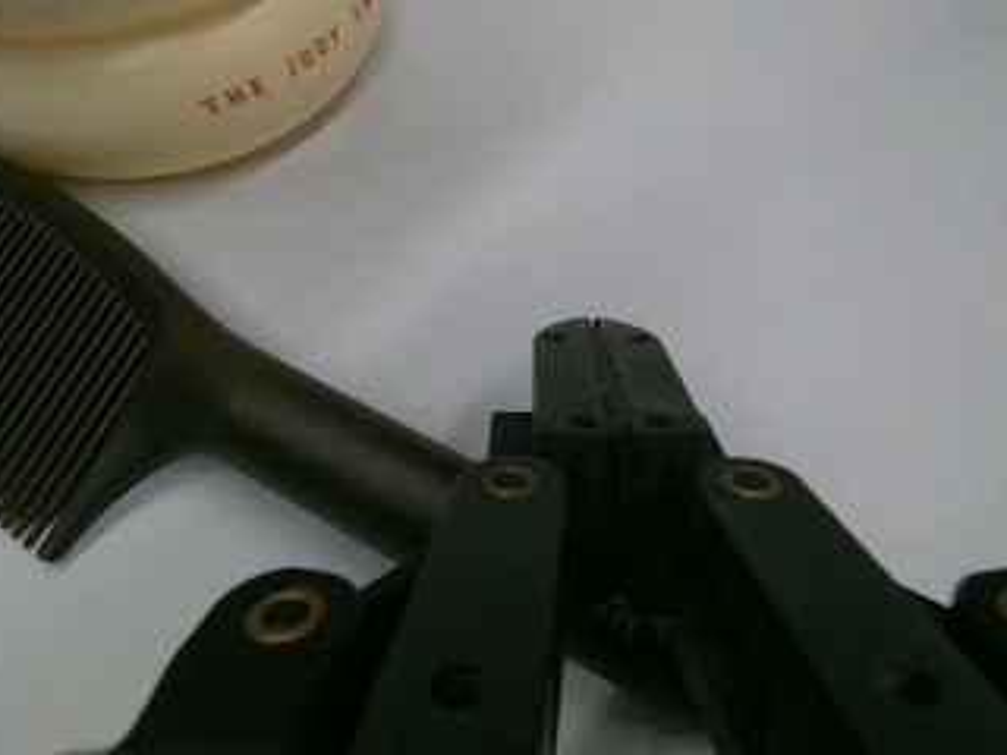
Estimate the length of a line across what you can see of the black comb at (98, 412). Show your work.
Actual span ≈ 4.6 cm
Endpoints: (17, 535), (178, 291)
Apparent span = √((178 - 17)² + (535 - 291)²) = 292 px
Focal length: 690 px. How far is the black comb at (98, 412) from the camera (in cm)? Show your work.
Distance = focal length · actual span / apparent span = 690 · 4.6 / 292 = 10.9 cm
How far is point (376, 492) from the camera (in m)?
0.089
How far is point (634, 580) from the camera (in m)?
0.080
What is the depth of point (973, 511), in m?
0.115
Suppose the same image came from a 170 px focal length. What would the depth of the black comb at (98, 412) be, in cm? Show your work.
Distance = focal length · actual span / apparent span = 170 · 4.6 / 292 = 2.7 cm
